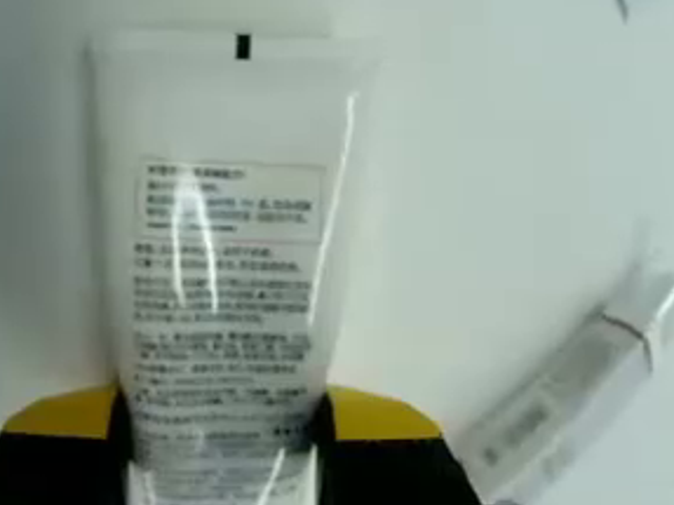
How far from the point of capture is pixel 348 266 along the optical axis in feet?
0.421

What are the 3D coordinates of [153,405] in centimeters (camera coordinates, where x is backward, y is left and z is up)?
(-9.5, 3.6, -3.3)

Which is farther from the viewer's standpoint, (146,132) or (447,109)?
(447,109)

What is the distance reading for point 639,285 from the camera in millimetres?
178

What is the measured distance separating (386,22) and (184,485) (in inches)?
4.74

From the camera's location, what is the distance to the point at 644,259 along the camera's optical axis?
180 millimetres

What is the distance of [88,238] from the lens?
4.10 inches

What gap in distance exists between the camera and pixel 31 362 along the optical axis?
0.351ft

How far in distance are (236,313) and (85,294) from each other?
0.133ft

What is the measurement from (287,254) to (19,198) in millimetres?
62

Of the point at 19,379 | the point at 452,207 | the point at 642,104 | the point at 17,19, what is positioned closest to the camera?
the point at 17,19

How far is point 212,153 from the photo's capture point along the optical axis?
0.302ft

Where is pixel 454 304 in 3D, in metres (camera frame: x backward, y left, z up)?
(-0.145, -0.035, -0.016)

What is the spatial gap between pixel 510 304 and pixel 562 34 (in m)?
0.086

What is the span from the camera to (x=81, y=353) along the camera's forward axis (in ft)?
0.364

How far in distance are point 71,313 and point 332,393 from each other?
0.211 ft

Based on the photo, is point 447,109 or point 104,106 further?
point 447,109

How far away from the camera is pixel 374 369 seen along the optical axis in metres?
0.141

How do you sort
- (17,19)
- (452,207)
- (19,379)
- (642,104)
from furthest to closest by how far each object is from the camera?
(642,104) > (452,207) > (19,379) > (17,19)

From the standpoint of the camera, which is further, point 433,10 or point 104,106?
point 433,10

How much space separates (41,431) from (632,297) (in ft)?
0.642

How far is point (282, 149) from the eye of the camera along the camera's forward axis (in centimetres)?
9.6

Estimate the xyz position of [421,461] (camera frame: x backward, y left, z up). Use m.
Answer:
(-0.087, -0.017, -0.039)
